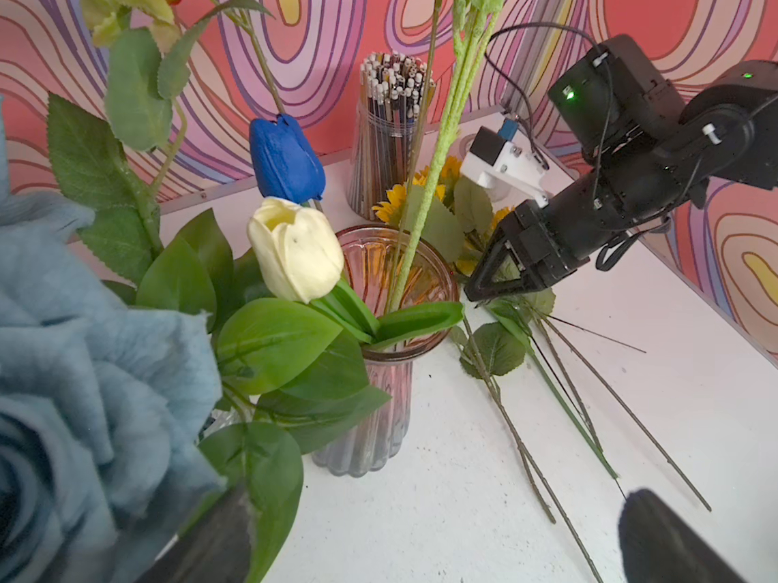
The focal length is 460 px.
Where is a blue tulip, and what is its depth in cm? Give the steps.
Location: (288, 166)
Endpoints: (254, 167), (315, 153)
Apparent size = √((315 - 254)² + (167 - 153)²) = 63 px
True size ≈ 3.0 cm
Depth = focal length × true size / apparent size = 460 × 3.0 / 63 = 21.9 cm
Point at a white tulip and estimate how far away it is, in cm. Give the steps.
Location: (292, 237)
Endpoints: (279, 198), (314, 298)
Apparent size = √((314 - 279)² + (298 - 198)²) = 106 px
True size ≈ 4.0 cm
Depth = focal length × true size / apparent size = 460 × 4.0 / 106 = 17.4 cm
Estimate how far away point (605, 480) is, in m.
0.47
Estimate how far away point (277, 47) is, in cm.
54.7
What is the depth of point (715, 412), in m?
0.55
